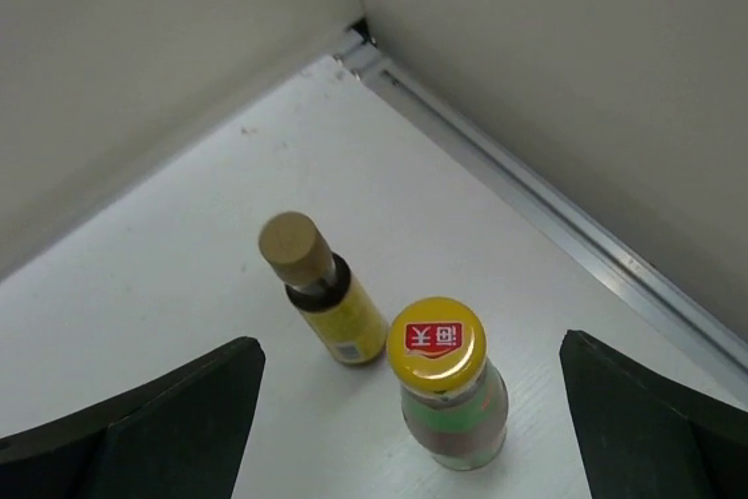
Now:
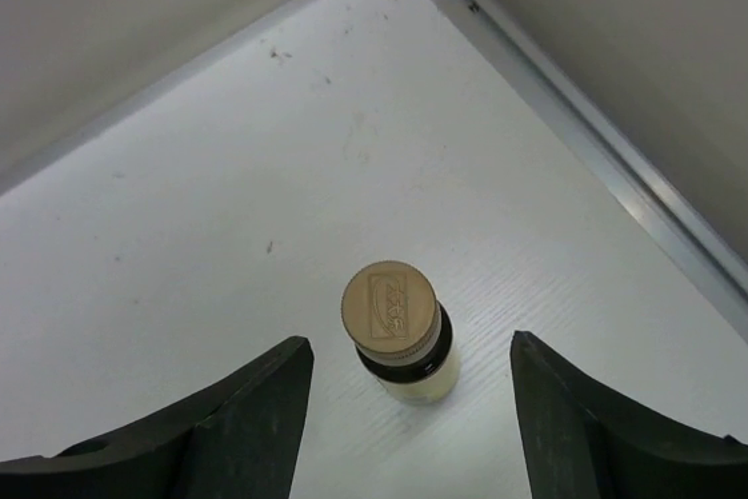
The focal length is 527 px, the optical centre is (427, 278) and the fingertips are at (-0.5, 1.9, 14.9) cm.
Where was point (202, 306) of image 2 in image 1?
[192, 317]
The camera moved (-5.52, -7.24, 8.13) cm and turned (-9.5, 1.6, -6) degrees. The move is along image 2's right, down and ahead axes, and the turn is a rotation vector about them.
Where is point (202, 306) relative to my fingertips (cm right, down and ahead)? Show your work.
Same point in image 1: (192, 317)
Lens distortion: small
Corrected for the turn = (192, 317) rotated by (9.5, -1.6, 6) degrees = (175, 203)
Parallax in y = 203 - 306 = -103 px
Pixels from centre = 203 - 278 = -75 px
Depth = (focal length * move down - pixels from centre * move ahead) / parallax = (527 * (-7.24) - (-75) * 8.13) / (-103) = (-3815.48 - (-609.75)) / (-103) = -3205.73 / (-103) = 31.1 cm
Right of the camera ~ -13.5 cm
Down from the camera ~ 1.7 cm
From the fingertips = (right, down, depth) - fingertips = (-13.5, 1.7, 31.1) - (-0.5, 1.9, 14.9) = (-13.0, -0.2, 16.2) cm
Would closing now pinch that exact spot? no
